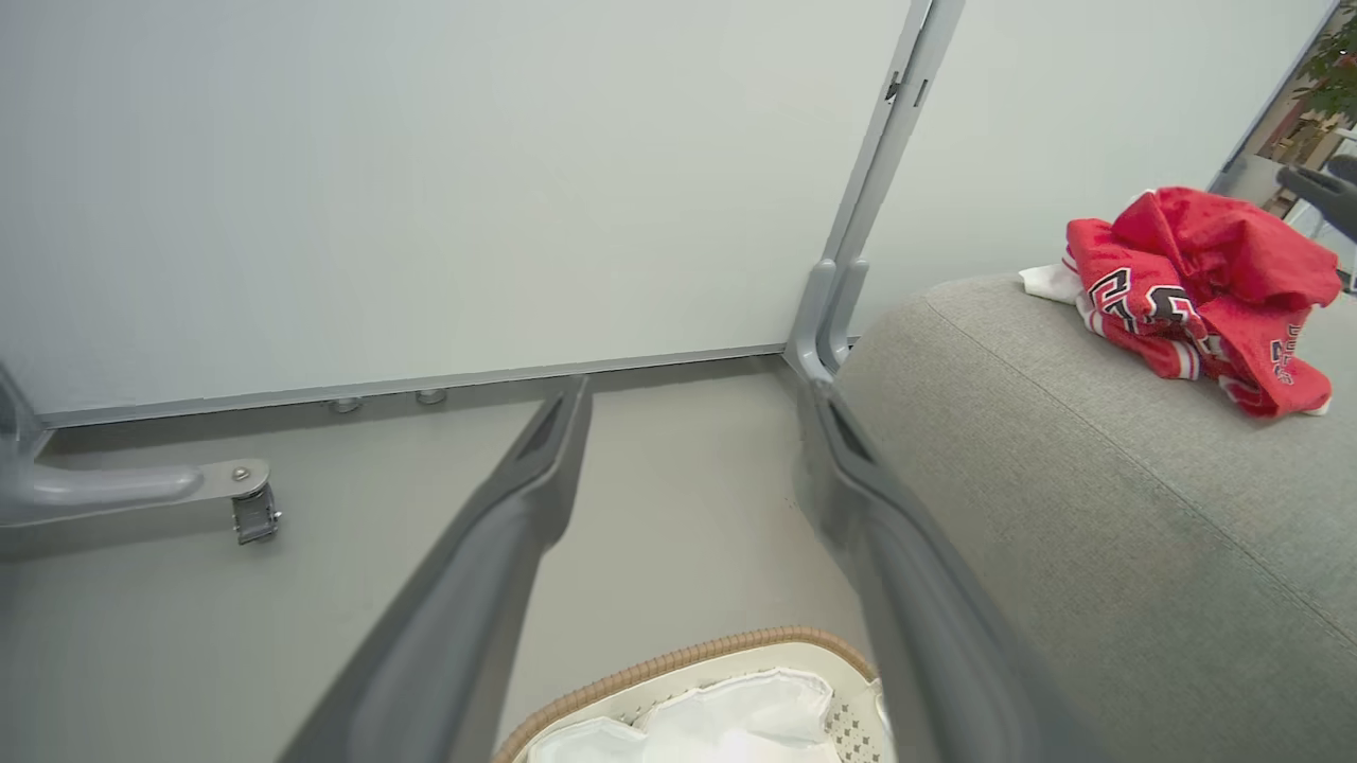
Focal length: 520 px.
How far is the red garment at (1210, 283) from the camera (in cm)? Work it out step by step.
Actual span ≈ 15.5 cm
Endpoints: (1170, 377), (1245, 202)
Span in pixels = √((1245 − 1170)² + (377 − 202)²) = 190 px
Depth = focal length × actual span ÷ span in pixels = 520 × 15.5 ÷ 190 = 42.4 cm
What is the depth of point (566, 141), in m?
0.567
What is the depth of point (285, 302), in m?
0.564
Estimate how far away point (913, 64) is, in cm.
65.7
